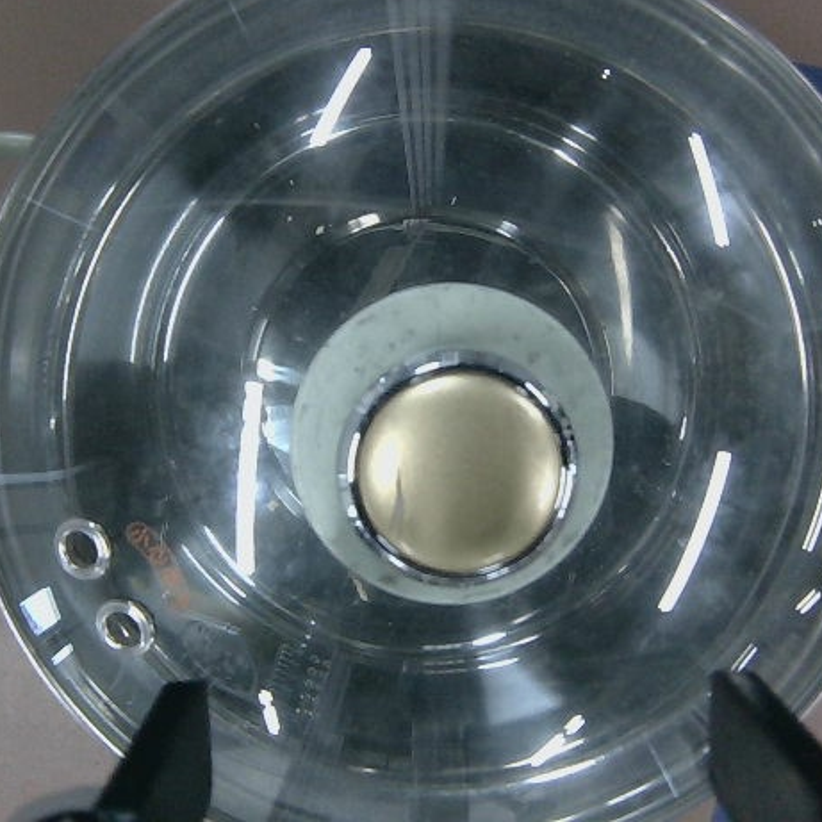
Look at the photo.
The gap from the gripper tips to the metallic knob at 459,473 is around 1.7 in.
